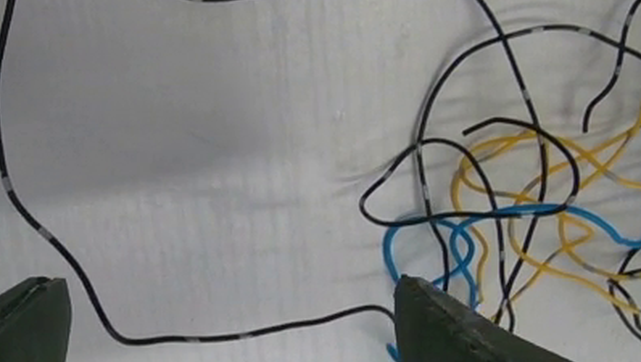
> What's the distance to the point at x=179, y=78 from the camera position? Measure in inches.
It's 7.1 in away.
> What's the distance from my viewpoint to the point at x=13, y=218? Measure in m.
It's 0.179 m away.
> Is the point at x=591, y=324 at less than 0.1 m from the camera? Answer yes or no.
no
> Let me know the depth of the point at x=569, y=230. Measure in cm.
Roughly 23.7 cm.
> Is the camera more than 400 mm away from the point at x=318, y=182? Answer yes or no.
no
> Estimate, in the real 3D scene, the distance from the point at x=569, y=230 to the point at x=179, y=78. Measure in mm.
Just about 137 mm.
